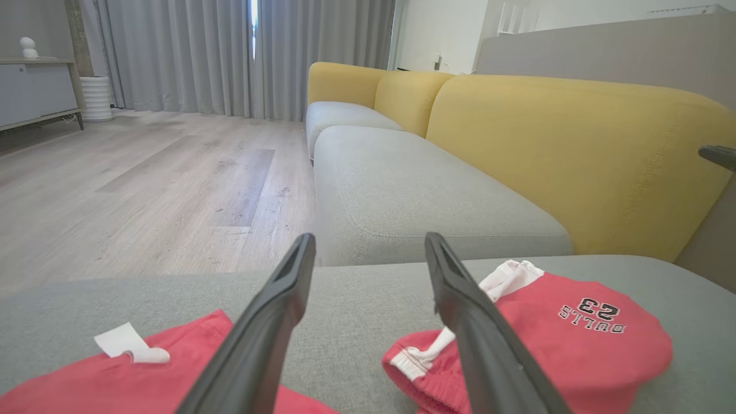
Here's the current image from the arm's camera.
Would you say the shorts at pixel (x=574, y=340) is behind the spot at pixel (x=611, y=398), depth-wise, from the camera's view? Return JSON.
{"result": true}
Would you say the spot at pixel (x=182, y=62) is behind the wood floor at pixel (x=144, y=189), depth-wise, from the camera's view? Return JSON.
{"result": true}
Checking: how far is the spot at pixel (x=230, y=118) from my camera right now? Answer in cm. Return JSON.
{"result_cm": 293.4}
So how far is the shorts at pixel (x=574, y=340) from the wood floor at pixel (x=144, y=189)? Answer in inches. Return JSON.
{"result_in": 64.3}
